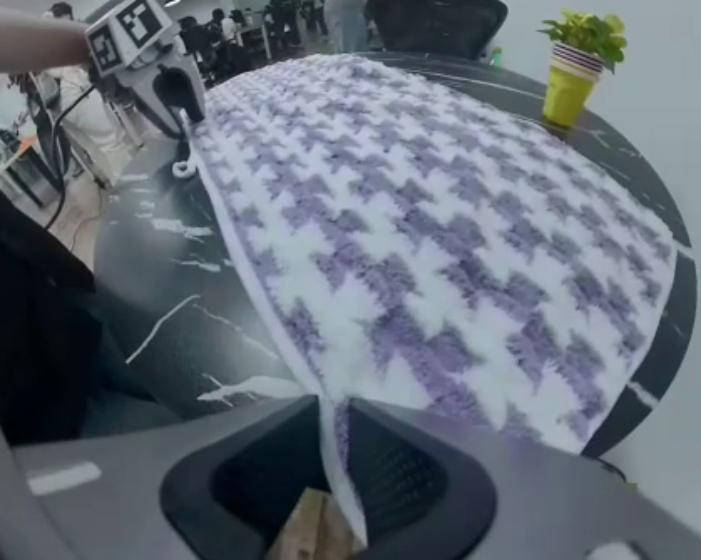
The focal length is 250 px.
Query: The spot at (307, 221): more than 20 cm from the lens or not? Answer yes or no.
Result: no
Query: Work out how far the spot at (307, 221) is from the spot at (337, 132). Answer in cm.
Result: roughly 13.1 cm
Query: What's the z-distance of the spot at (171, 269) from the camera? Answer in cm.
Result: roughly 16.0 cm
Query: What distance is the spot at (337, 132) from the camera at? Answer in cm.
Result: roughly 23.3 cm
